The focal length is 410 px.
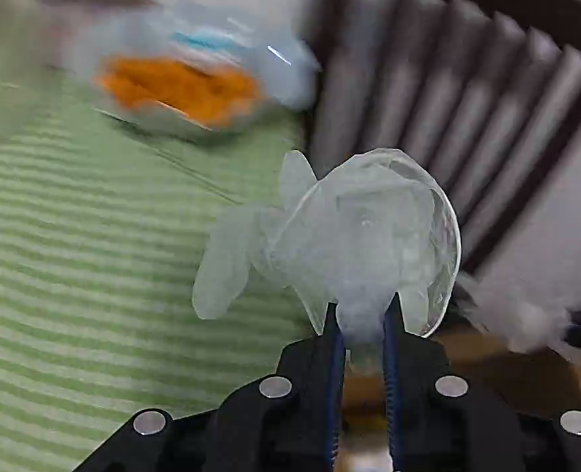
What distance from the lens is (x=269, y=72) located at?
0.37 meters

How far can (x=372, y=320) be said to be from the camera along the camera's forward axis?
10.9cm

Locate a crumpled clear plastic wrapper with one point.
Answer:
(366, 241)

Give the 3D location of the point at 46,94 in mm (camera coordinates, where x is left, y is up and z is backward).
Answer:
(256, 135, -346)

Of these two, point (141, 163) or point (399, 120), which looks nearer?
point (141, 163)

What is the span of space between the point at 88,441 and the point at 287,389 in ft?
0.57

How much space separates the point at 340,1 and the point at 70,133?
294 millimetres

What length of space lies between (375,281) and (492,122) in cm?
48.0

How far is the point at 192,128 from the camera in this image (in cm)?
34.8

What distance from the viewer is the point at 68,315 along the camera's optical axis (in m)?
0.23

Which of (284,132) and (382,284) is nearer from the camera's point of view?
(382,284)

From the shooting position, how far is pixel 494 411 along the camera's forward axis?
0.07 meters

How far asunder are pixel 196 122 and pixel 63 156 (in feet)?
0.40

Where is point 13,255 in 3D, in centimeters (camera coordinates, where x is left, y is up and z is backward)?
(19.7, -1.7, -24.1)

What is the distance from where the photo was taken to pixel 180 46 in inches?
14.36

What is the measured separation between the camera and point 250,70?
0.38m

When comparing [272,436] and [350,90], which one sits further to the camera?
[350,90]

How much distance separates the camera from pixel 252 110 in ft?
1.26
